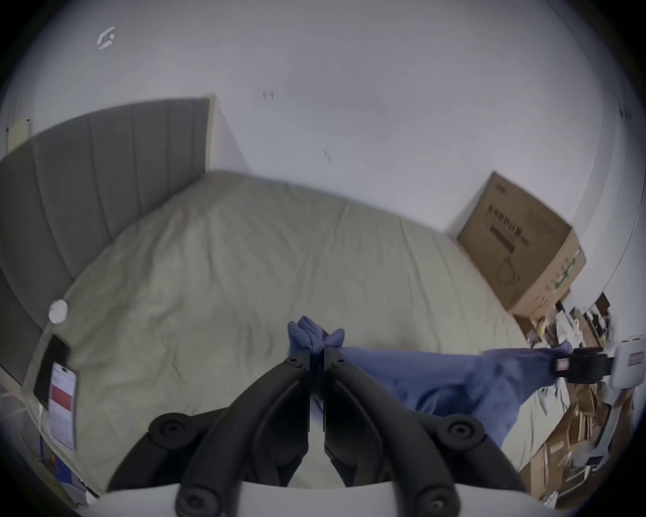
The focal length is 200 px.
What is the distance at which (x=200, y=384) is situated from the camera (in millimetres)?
223

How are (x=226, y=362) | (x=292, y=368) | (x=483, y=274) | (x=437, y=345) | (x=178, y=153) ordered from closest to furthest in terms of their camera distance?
(x=292, y=368) → (x=226, y=362) → (x=437, y=345) → (x=178, y=153) → (x=483, y=274)

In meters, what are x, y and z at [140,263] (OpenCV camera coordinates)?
(-0.416, 0.009, 0.334)

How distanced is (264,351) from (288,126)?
2.922 feet

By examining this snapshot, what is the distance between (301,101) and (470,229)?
3.766 ft

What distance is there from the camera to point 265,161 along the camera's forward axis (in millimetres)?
876

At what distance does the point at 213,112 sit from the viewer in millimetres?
685

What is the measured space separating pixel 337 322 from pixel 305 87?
915 millimetres

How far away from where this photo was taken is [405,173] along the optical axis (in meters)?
0.90

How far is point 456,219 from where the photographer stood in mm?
1044

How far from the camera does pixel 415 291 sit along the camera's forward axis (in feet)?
1.78

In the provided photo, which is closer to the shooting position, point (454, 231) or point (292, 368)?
point (292, 368)

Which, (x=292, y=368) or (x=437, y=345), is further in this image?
(x=437, y=345)

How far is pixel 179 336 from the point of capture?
0.26 meters

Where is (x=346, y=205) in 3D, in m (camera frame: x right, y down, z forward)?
(0.106, -0.241, 0.885)

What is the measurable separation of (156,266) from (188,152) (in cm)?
55.3

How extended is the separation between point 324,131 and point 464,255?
0.96 metres

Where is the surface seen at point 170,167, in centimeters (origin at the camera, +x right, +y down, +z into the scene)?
(-54.5, -33.1, 53.6)

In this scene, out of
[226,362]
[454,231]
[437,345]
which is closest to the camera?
[226,362]

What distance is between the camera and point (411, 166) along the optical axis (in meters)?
0.88

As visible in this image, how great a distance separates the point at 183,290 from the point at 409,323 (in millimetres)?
503

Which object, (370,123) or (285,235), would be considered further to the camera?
(370,123)

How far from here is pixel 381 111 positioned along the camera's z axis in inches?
28.43
